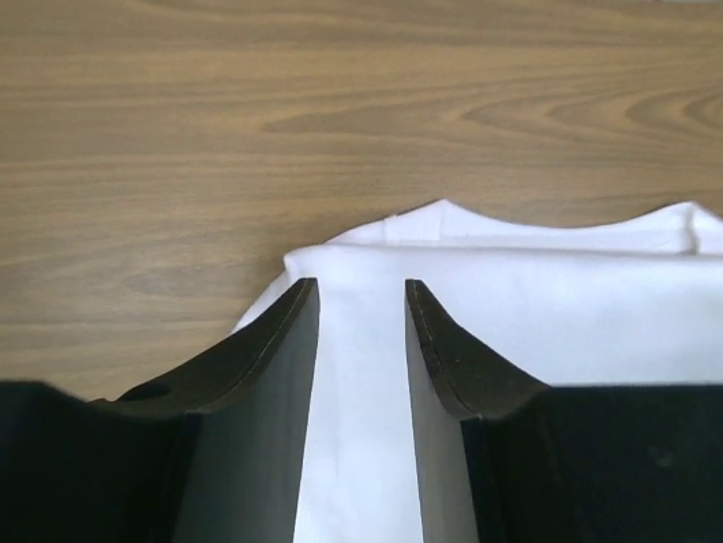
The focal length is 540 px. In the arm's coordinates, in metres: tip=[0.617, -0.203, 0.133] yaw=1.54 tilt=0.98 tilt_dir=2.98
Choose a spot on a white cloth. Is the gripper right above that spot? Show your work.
White cloth: at (662, 296)
Going straight down, the gripper lands at: (330, 284)
Error right in the image ≈ 0.157 m
Error up in the image ≈ -0.007 m
Image right, in the arm's axes = (cos(yaw), sin(yaw)) = (cos(1.54), sin(1.54)) = (0.031, 1.000)
Image up, in the arm's axes = (-sin(yaw), cos(yaw)) = (-1.000, 0.031)
Move = error right × image right + error up × image up = 0.157 × (0.031, 1.000) + (-0.007) × (-1.000, 0.031) = (0.012, 0.157) m
Goal = tip + move = (0.617, -0.203) + (0.012, 0.157) = (0.629, -0.046) m
Distance to move = √(0.012² + 0.157²) = 0.157 m
Lined up (within 0.02 m)? 0.157 ≥ 0.02, so no
